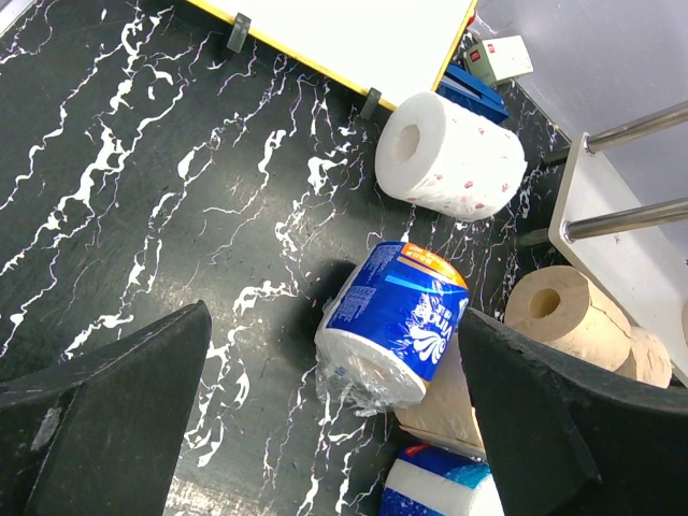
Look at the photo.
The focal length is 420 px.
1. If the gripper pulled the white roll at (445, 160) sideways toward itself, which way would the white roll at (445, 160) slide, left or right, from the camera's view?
left
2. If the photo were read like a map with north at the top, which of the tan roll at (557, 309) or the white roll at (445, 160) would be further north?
the white roll
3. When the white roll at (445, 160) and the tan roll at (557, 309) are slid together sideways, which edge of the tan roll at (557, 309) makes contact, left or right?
left
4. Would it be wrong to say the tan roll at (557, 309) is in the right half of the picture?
no
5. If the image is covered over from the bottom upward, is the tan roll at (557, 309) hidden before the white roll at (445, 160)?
yes
